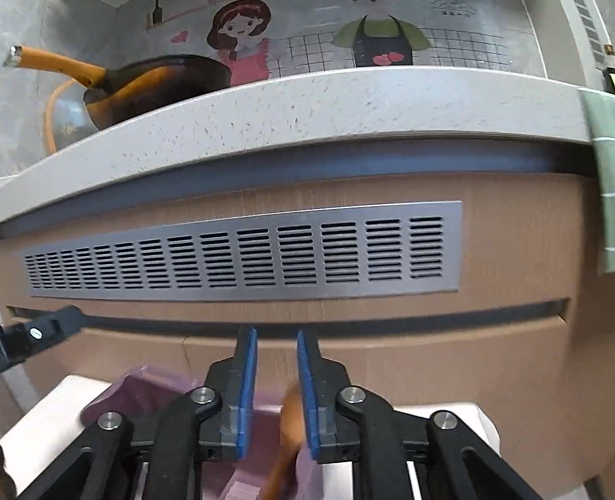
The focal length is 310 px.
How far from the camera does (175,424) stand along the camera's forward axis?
6.7 centimetres

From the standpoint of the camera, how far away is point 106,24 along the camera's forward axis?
0.656 meters

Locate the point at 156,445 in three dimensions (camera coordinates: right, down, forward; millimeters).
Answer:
(-37, 49, 59)

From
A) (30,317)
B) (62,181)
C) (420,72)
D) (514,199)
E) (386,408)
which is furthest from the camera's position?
(30,317)

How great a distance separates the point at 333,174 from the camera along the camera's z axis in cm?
24.7

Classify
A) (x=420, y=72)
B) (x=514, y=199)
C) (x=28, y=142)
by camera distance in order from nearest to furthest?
(x=420, y=72), (x=514, y=199), (x=28, y=142)

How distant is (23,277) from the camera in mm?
338

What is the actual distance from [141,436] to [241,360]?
0.146 feet

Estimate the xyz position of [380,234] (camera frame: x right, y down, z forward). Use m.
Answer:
(0.062, -0.013, 0.253)

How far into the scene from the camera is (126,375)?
0.746ft

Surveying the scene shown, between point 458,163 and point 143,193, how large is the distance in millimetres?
295

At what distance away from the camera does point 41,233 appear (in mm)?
308

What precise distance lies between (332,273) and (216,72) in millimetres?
457

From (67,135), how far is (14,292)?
43.6 centimetres

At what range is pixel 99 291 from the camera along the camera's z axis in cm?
31.2

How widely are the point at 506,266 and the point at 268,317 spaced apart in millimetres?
234

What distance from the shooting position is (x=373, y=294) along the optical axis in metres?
0.268

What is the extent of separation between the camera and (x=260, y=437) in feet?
0.651

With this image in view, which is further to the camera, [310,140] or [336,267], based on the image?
[336,267]

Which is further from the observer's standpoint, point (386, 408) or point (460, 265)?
point (460, 265)

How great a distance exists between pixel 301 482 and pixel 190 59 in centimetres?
56.7

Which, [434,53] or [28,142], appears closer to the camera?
[28,142]

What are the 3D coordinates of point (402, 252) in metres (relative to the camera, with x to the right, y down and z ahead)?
(0.082, 0.002, 0.254)
